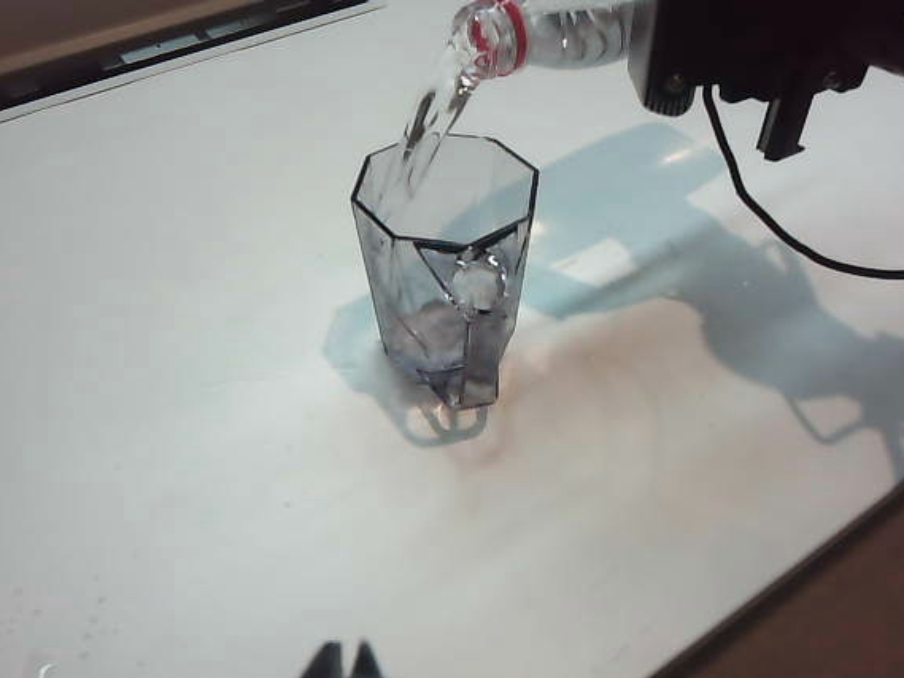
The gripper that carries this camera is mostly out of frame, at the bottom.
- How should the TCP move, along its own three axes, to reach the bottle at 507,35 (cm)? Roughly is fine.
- right by 4 centimeters, then up by 6 centimeters, then forward by 28 centimeters
